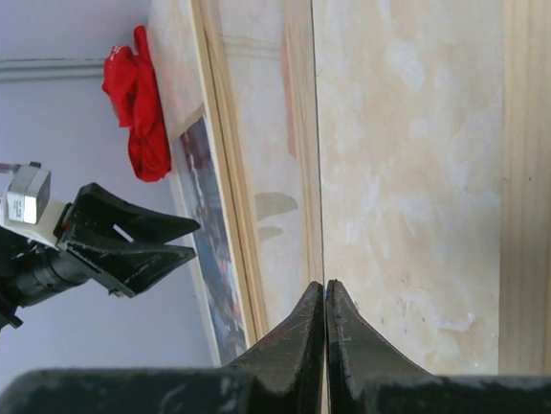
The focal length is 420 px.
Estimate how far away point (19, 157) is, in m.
0.797
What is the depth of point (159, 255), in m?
0.441
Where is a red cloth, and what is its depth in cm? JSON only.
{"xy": [130, 83], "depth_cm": 71.8}
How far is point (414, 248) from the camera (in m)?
0.178
